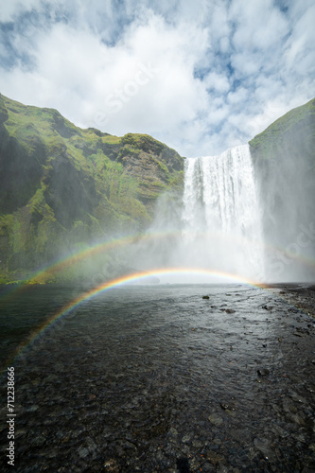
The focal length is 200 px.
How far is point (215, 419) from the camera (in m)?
3.352
